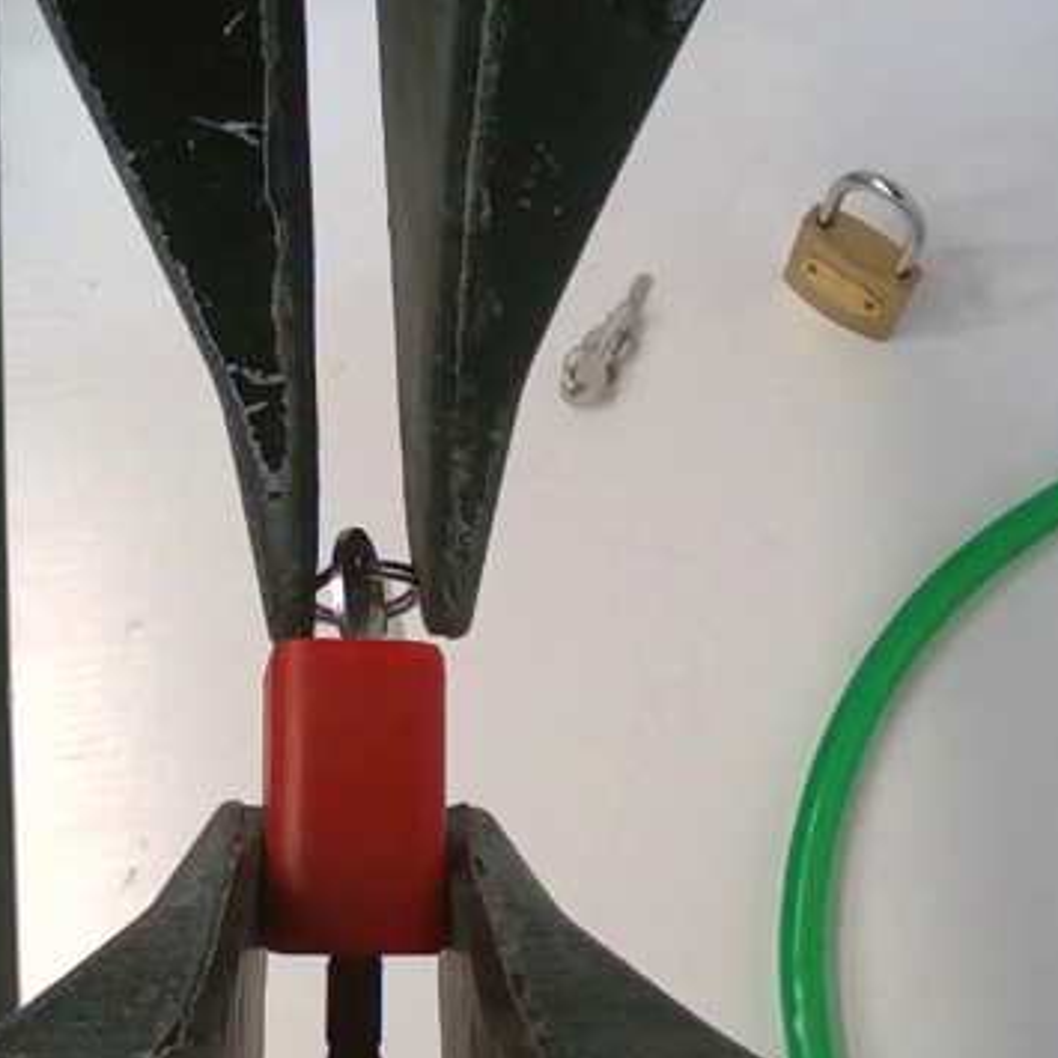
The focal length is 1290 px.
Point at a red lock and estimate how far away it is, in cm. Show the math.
Location: (359, 838)
Edge pixels: (354, 639), (354, 955)
Size in the image = 955 − 639 = 316 px
Actual size ≈ 3.0 cm
Depth = focal length × actual size ÷ size in the image = 1290 × 3.0 ÷ 316 = 12.2 cm
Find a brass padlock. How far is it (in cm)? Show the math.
Location: (850, 269)
Edge pixels: (806, 220), (917, 279)
Size in the image = √((917 − 806)² + (279 − 220)²) = 126 px
Actual size ≈ 3.5 cm
Depth = focal length × actual size ÷ size in the image = 1290 × 3.5 ÷ 126 = 35.8 cm
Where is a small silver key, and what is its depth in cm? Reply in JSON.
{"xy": [588, 382], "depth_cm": 38.9}
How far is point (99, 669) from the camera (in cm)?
38.9
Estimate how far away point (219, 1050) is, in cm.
8.8
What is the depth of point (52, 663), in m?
0.391
